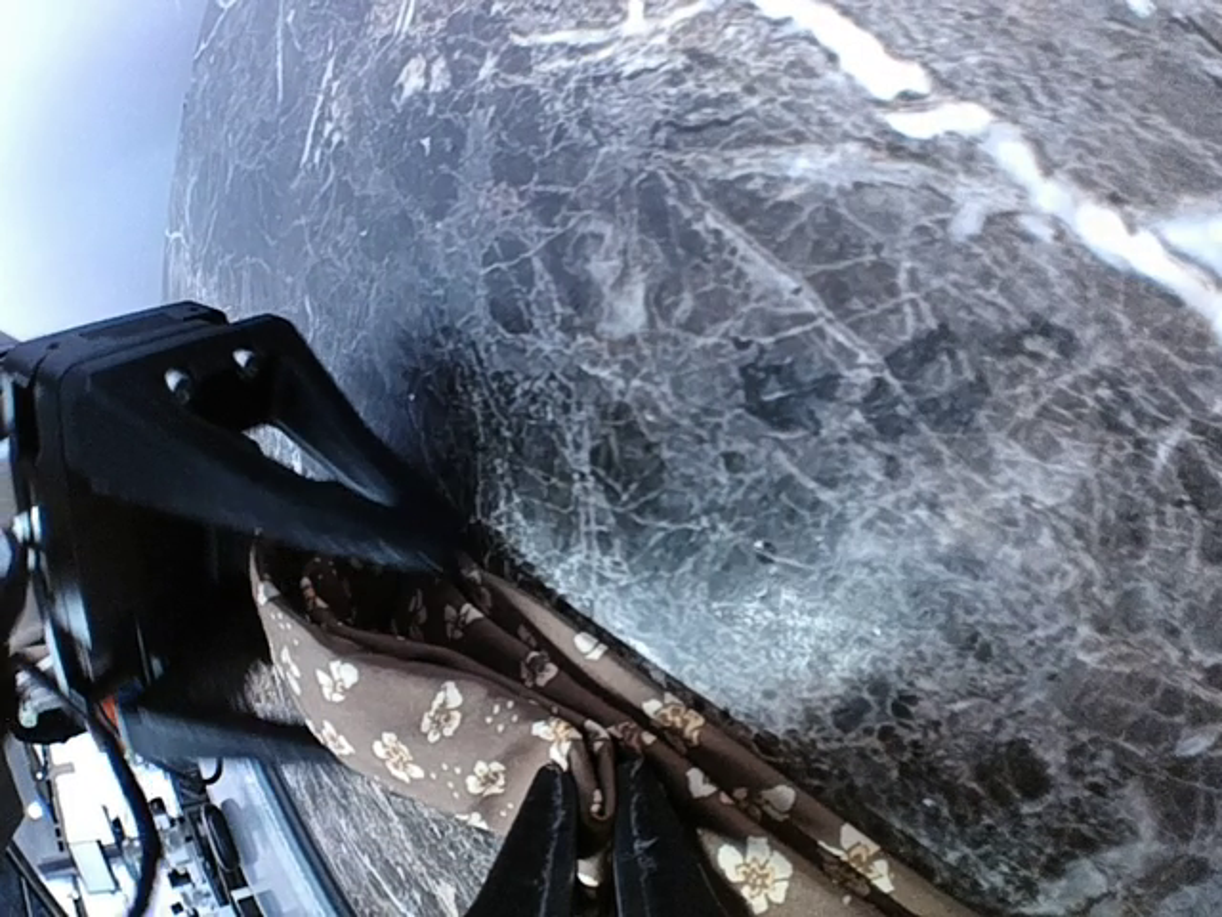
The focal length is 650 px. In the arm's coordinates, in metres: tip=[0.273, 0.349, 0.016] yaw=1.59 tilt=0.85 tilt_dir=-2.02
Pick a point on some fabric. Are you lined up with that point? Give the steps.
Fabric: at (447, 686)
Spot straight below the gripper: (628, 773)
Offset right in the picture ≈ -0.023 m
Offset up in the picture ≈ 0.014 m
Picture right, in the arm's axes = (cos(yaw), sin(yaw)) = (cos(1.59), sin(1.59)) = (-0.019, 1.000)
Picture up, in the arm's axes = (-sin(yaw), cos(yaw)) = (-1.000, -0.019)
Move = offset right × picture right + offset up × picture up = -0.023 × (-0.019, 1.000) + 0.014 × (-1.000, -0.019) = (-0.014, -0.023) m
Goal = tip + move = (0.273, 0.349) + (-0.014, -0.023) = (0.259, 0.326) m
Distance to move = √((-0.014)² + (-0.023)²) = 0.027 m
Lined up (within 0.02 m)? 0.027 ≥ 0.02, so no
